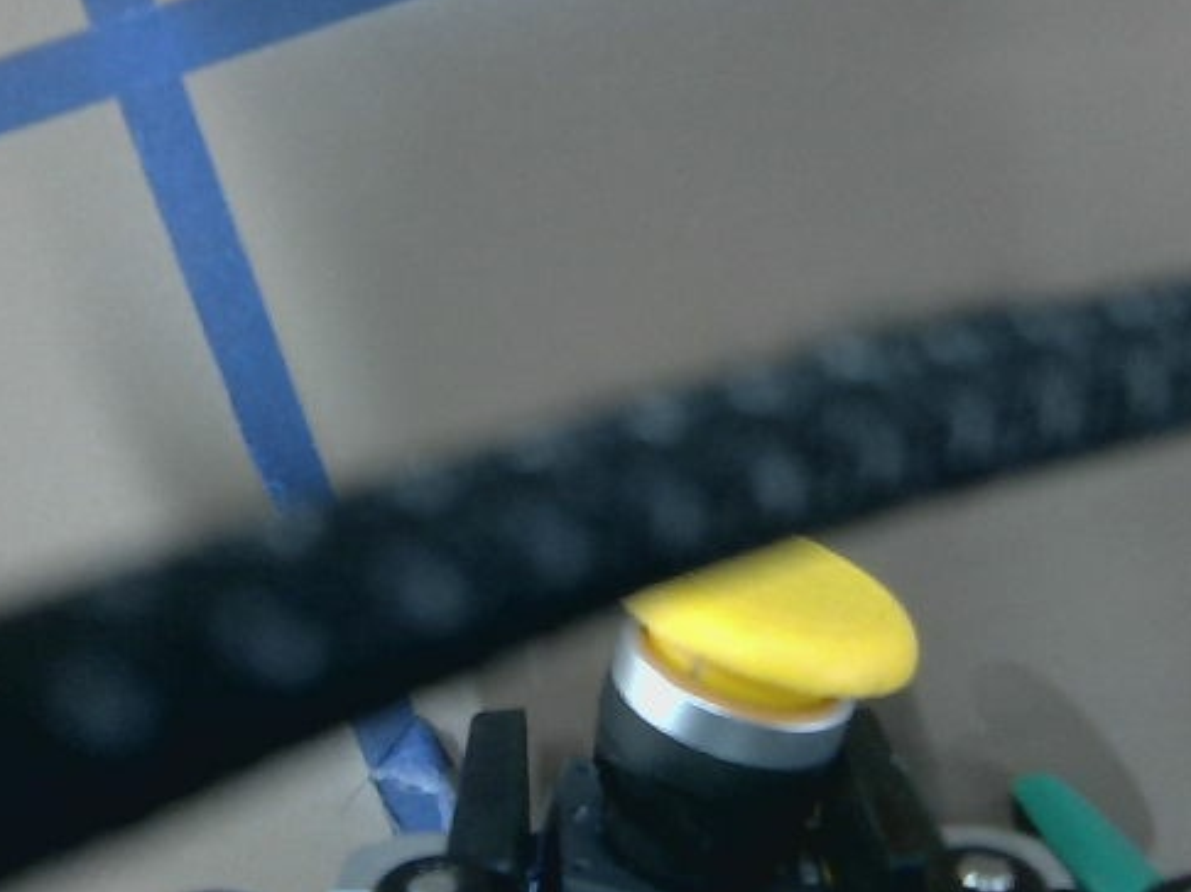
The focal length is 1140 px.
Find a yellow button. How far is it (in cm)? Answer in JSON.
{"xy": [785, 628], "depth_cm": 13.3}
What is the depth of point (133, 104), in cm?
16.6
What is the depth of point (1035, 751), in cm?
17.9
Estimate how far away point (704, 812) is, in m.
0.127
